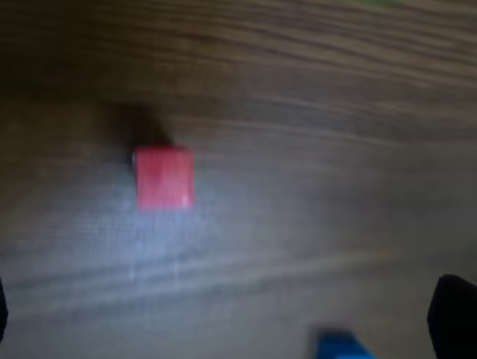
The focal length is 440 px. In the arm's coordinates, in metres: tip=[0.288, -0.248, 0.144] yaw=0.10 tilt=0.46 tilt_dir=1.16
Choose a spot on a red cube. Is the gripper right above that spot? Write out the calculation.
Red cube: at (162, 176)
Where the gripper would land: (162, 199)
Offset right in the image ~ 0.000 m
Offset up in the image ~ 0.011 m
Image right, in the arm's axes = (cos(yaw), sin(yaw)) = (cos(0.10), sin(0.10)) = (0.995, 0.100)
Image up, in the arm's axes = (-sin(yaw), cos(yaw)) = (-0.100, 0.995)
Move = offset right * image right + offset up * image up = 0.000 * (0.995, 0.100) + 0.011 * (-0.100, 0.995) = (-0.001, 0.011) m
Target = tip + move = (0.288, -0.248) + (-0.001, 0.011) = (0.287, -0.237) m
Length of the move = sqrt((-0.001)**2 + 0.011**2) = 0.011 m
Lined up (within 0.02 m)? 0.011 < 0.02, so yes
